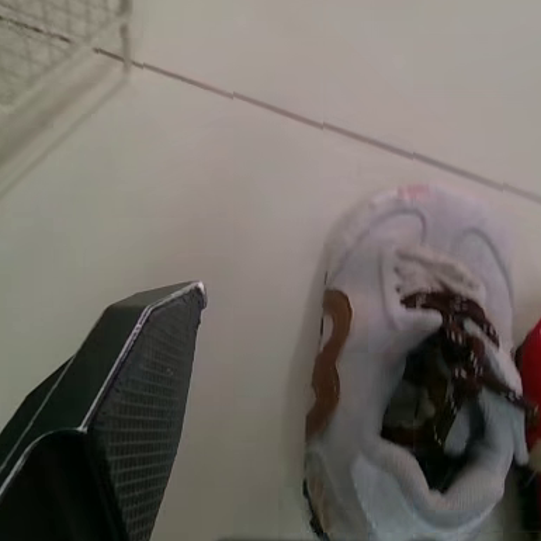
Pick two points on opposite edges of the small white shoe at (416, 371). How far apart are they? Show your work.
Physical span: about 6.7 cm
Endpoints: (314, 371), (516, 371)
Span in the image = 516 - 314 = 202 px
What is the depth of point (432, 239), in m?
0.22
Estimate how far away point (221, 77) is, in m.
0.29
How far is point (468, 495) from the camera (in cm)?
14.6
